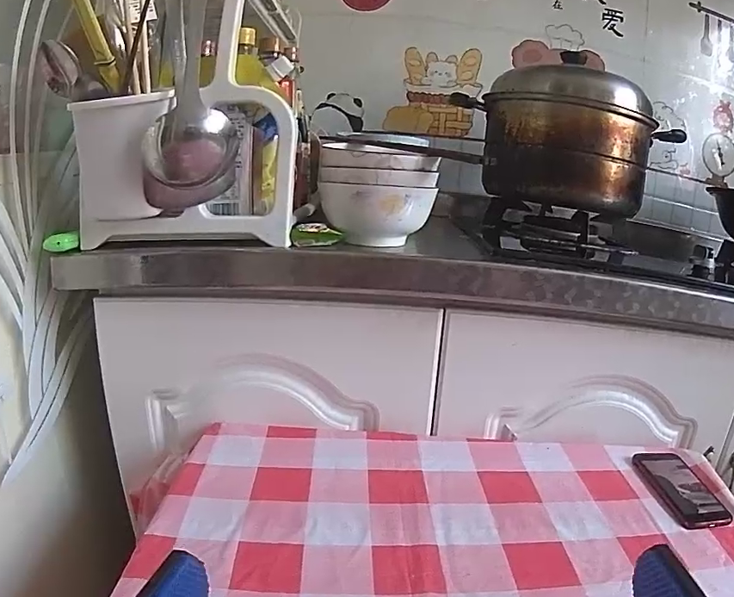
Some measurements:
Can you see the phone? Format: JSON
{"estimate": true}
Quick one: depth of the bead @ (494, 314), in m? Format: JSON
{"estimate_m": null}
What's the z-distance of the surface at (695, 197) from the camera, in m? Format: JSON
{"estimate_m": 1.00}
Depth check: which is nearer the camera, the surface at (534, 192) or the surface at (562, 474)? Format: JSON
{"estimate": "surface at (562, 474)"}
